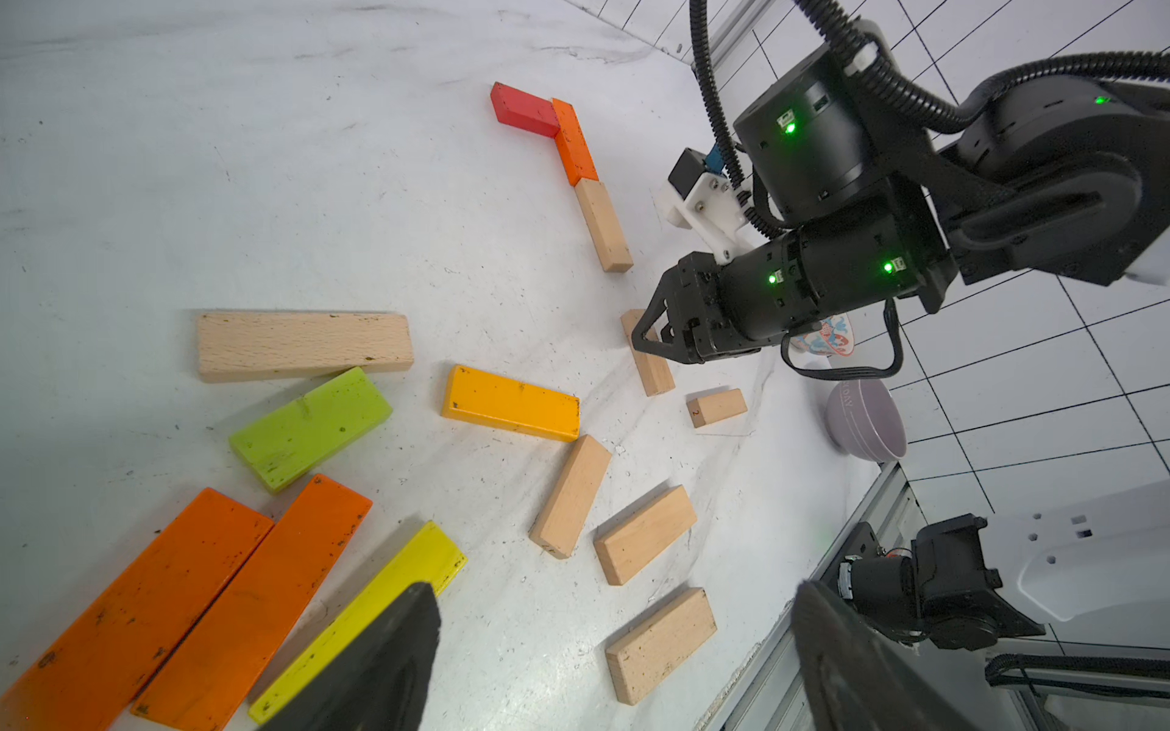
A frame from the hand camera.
Q1. Does the green block at (311, 427) measure wider than 1 centimeter across?
A1. Yep

Q2. Q: distance between the red block at (522, 109) and the wood block at (604, 223) (centimetres)?
A2. 12.0 centimeters

Q3. Which has more distance from the camera: the orange block at (575, 149) or the green block at (311, 427)?
A3. The orange block

Q4. quick check: the amber block at (512, 401) or the red block at (522, 109) closer to cam?
A4. The amber block

